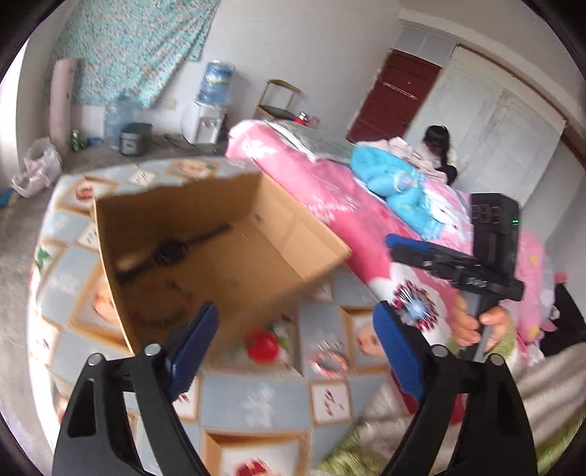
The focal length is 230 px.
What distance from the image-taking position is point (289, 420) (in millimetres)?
219

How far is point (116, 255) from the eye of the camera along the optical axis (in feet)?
0.879

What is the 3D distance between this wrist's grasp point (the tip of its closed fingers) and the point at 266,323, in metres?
0.177

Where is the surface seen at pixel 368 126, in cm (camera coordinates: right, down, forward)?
(103.9, -166.5, 266.5)

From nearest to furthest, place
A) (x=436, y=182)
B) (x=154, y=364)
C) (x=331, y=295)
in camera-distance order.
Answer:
(x=154, y=364), (x=331, y=295), (x=436, y=182)

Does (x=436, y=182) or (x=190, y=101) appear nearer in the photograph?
(x=436, y=182)

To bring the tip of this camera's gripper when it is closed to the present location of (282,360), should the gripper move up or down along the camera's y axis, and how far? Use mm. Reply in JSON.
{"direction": "down", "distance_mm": 120}

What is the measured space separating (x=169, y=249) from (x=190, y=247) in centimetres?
4.3

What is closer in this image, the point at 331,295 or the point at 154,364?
the point at 154,364

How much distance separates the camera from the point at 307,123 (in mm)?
1155

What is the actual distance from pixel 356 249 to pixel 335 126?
2.794 m

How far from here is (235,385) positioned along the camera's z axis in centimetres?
23.1

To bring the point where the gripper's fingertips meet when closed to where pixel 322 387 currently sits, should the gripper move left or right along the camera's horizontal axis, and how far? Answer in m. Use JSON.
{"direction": "right", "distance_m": 0.041}

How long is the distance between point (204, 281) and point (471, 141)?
2.859m

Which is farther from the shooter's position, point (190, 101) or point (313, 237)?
point (190, 101)

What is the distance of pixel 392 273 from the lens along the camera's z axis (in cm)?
48.1

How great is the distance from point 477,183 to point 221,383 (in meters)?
2.821

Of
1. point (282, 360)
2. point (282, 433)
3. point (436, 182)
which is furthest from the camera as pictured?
point (436, 182)

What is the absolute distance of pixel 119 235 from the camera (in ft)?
0.841

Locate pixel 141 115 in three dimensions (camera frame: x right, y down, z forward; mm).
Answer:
(-1294, -1118, 1355)

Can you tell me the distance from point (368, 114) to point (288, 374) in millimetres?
3254

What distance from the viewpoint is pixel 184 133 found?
5.573 feet

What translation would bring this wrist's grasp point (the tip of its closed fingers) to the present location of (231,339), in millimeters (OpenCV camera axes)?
(-68, 68, 99)

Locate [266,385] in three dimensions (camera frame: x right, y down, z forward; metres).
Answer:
(-0.034, 0.175, 0.246)

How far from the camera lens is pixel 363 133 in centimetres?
275.9

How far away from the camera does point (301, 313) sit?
13.73 inches

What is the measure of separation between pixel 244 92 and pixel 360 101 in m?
1.717
